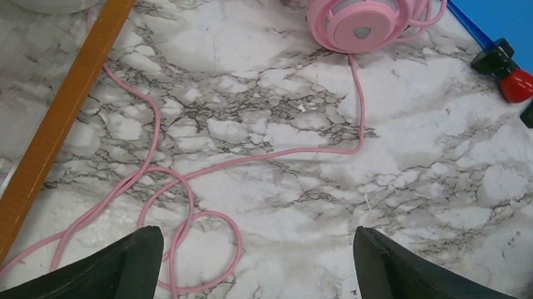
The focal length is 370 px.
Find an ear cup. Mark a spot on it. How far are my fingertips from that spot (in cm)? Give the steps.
Where the fingertips would meet: at (257, 236), depth: about 14.9 cm
Ear cup: at (361, 9), depth: about 32.6 cm
Forward = object depth - fingertip depth = 32.6 - 14.9 = 17.7 cm
Right of the fingertips: about 8.5 cm
Down from the fingertips: about -18.0 cm
Total distance = sqrt(forward^2 + right^2 + down^2) = sqrt(17.7^2 + 8.5^2 + (-18.0)^2) = 26.6 cm
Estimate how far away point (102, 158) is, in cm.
32.5
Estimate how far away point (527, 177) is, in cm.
45.1
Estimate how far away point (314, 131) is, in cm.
38.5
